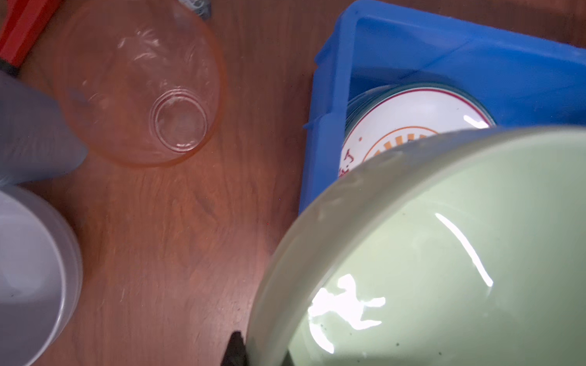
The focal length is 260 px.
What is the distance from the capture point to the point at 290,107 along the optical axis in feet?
0.953

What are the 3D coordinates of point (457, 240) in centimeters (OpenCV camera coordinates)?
(7.5, 2.5, 13.3)

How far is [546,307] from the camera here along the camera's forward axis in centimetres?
12.5

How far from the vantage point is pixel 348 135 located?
0.824ft

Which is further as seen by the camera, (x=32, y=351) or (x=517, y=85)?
(x=517, y=85)

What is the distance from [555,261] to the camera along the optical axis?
120 millimetres

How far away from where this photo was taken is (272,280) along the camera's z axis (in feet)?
0.255

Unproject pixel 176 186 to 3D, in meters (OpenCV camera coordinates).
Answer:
(-0.124, 0.004, 0.261)

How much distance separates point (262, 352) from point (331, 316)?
73mm

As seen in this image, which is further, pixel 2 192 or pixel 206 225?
pixel 206 225

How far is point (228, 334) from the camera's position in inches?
11.27

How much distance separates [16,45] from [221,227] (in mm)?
241

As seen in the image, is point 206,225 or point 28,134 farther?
point 206,225

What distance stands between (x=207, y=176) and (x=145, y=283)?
0.412 feet

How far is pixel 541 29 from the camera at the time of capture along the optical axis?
38.0 centimetres

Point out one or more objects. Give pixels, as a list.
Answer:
- clear cup (136,76)

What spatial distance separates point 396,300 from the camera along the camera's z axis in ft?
0.447

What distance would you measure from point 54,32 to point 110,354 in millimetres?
307
